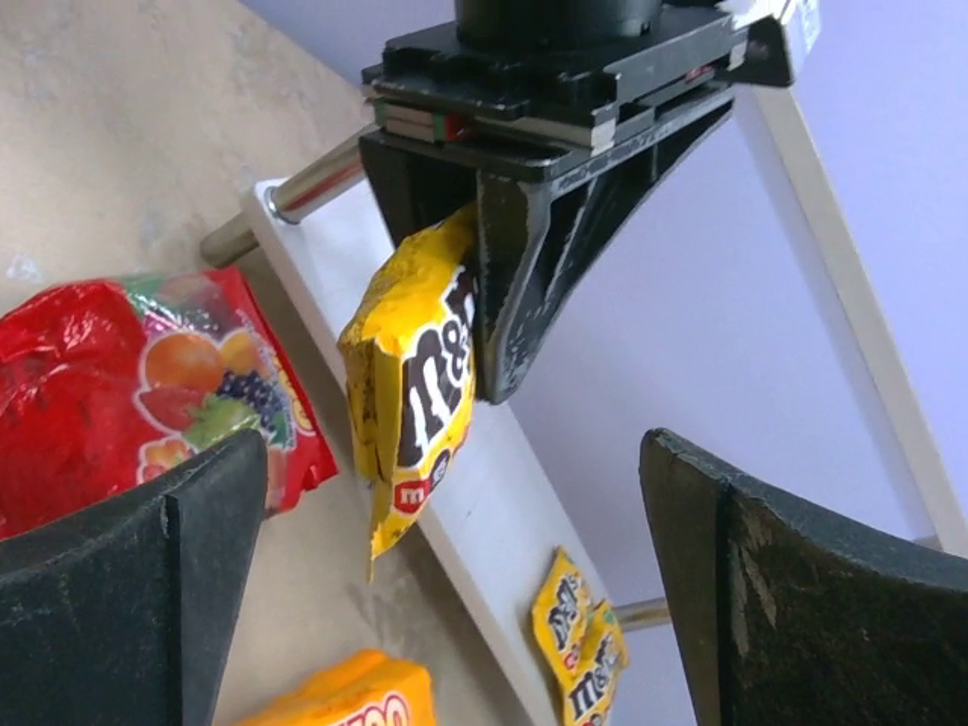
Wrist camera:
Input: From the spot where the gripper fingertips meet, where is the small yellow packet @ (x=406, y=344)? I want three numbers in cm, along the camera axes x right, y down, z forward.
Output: (-1.1, -2.2, 0.1)
